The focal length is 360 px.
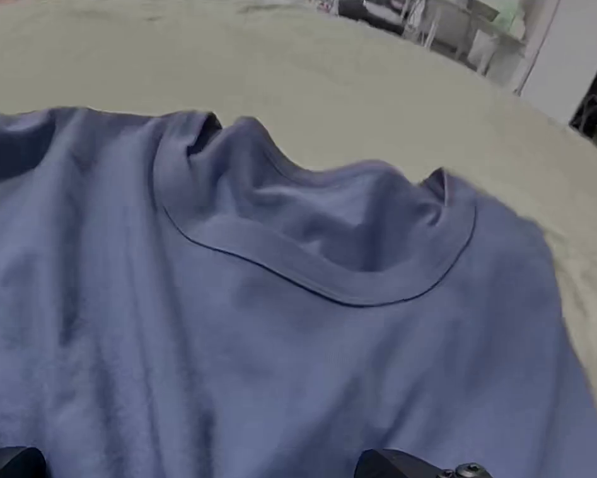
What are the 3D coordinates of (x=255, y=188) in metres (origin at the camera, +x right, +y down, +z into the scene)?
(-0.023, -0.027, 0.194)

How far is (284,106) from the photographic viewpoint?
248mm

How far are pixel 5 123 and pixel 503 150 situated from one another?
441 mm

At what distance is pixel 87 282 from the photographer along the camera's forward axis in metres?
0.14

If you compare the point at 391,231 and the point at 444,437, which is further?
the point at 391,231

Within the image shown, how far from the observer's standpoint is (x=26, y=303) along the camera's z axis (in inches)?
4.77

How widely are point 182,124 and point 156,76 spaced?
0.09 m

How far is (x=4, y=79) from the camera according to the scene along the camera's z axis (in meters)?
0.21

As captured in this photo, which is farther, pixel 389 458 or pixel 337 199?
pixel 337 199

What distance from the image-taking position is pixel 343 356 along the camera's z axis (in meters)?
0.14

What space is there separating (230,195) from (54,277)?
98 millimetres

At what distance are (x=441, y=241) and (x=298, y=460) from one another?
0.14 metres

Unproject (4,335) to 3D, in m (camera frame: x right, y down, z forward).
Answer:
(-0.122, 0.039, 0.111)

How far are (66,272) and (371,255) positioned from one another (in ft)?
0.49

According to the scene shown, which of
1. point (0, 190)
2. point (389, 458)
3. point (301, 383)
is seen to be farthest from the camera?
point (0, 190)

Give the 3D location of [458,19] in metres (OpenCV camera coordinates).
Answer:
(2.252, -2.862, 3.986)

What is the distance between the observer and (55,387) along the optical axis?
4.11 inches

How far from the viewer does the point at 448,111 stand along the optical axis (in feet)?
1.24

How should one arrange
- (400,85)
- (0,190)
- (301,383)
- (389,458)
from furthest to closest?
(400,85), (0,190), (301,383), (389,458)

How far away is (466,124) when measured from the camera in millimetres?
365

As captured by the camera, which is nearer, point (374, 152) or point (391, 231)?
point (391, 231)

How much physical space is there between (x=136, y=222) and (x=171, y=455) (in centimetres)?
10.7

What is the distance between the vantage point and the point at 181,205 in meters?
0.17
